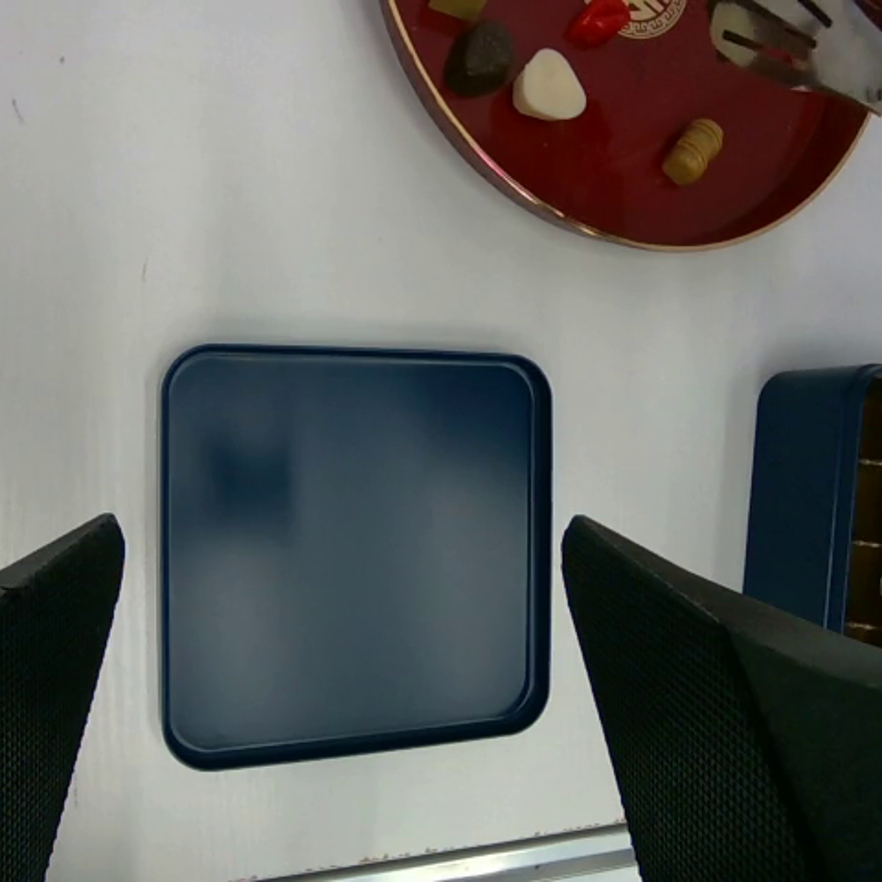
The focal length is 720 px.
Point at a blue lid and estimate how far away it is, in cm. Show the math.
Pixel: (353, 495)
Edges: (356, 351), (356, 752)
Apparent size = 752 - 351 = 401 px
Actual size ≈ 18.7 cm
Depth = focal length · actual size / apparent size = 720 · 18.7 / 401 = 33.6 cm
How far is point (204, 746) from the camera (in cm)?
31.6
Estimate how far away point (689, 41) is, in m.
0.380
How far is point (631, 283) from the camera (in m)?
0.375
